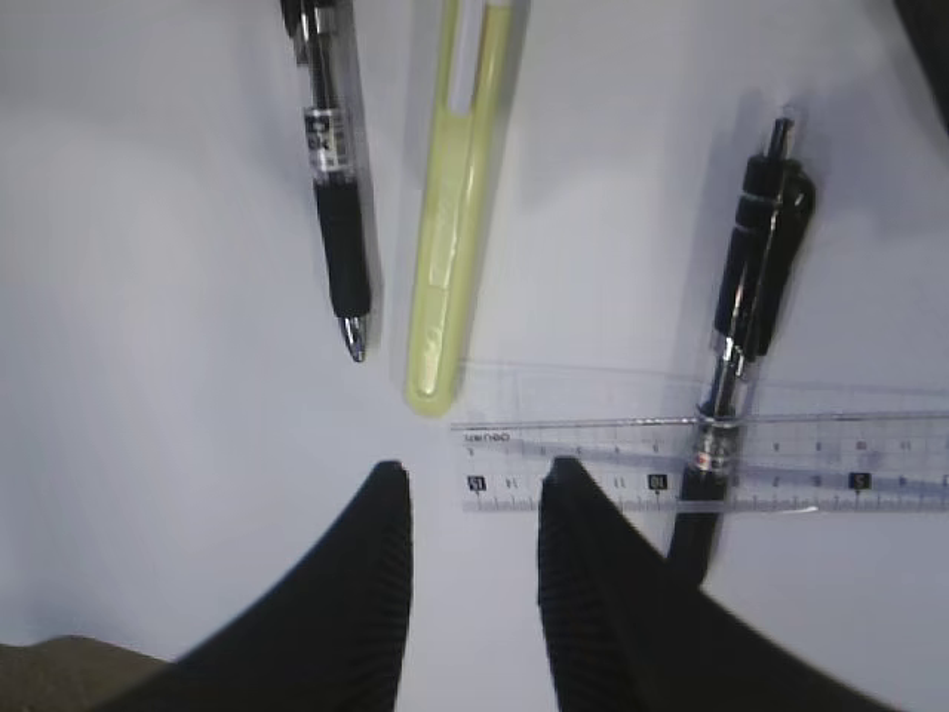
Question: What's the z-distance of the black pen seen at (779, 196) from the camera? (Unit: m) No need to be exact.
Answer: 0.16

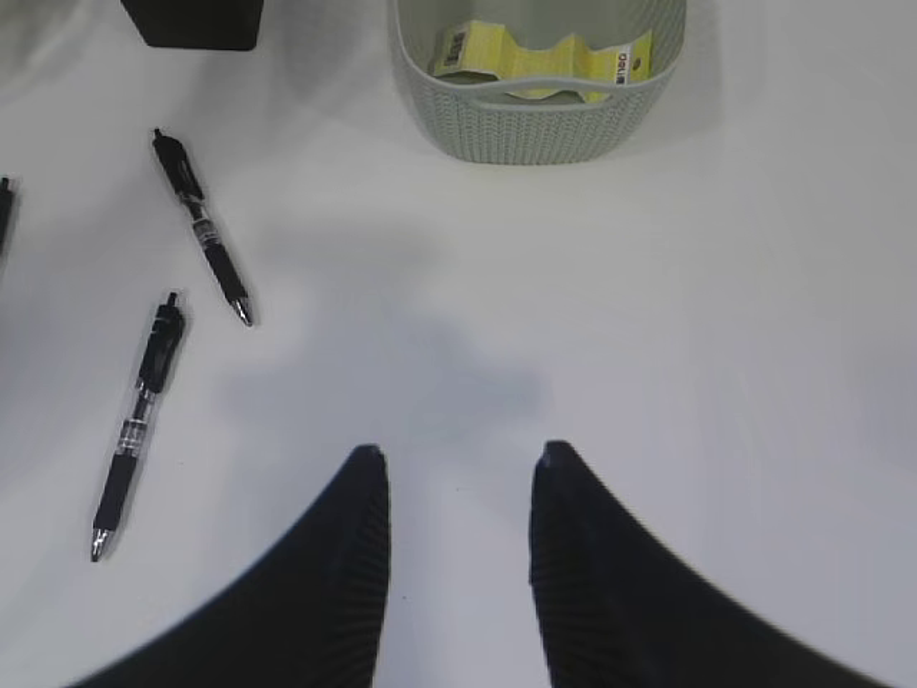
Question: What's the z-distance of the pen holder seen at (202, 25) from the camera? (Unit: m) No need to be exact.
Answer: 0.45

